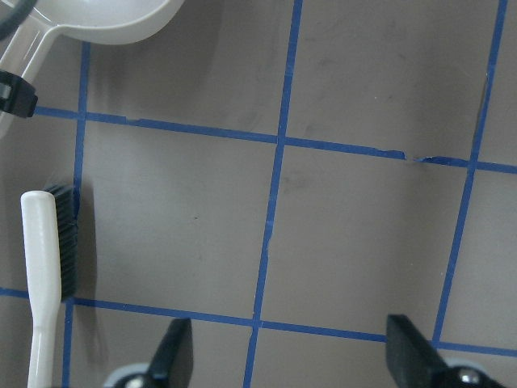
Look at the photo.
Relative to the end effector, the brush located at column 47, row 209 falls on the left.
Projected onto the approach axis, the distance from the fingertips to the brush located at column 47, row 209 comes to 10.2 in.
